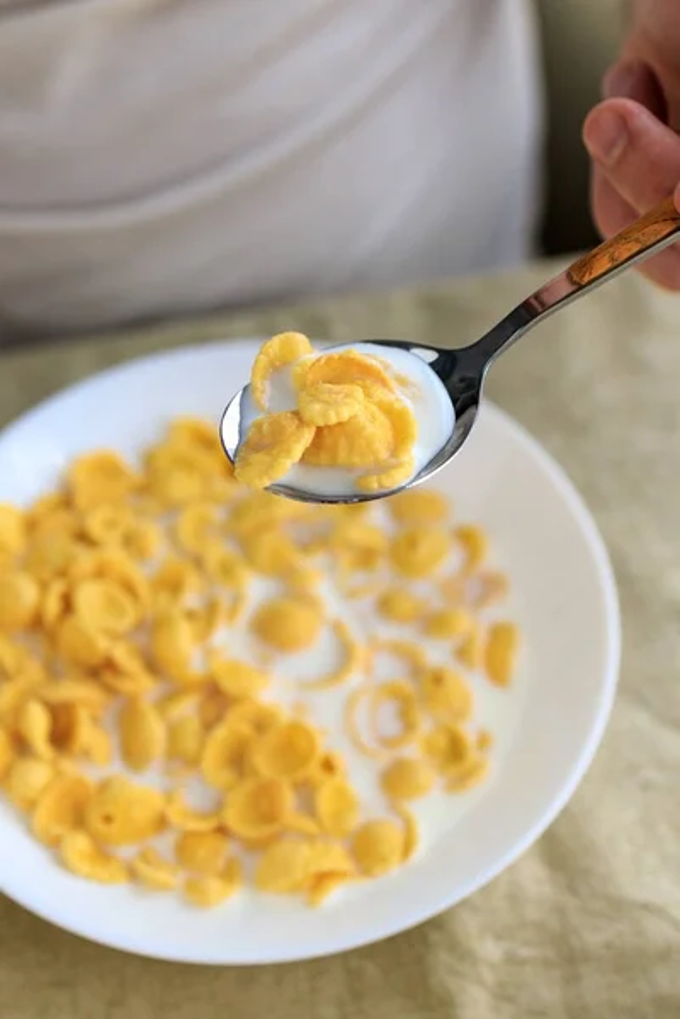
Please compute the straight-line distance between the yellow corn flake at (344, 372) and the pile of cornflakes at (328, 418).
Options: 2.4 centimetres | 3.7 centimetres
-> 2.4 centimetres
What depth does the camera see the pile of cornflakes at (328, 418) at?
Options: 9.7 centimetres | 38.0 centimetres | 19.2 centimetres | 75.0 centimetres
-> 38.0 centimetres
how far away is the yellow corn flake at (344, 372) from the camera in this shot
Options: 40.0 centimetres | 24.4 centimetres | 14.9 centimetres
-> 40.0 centimetres
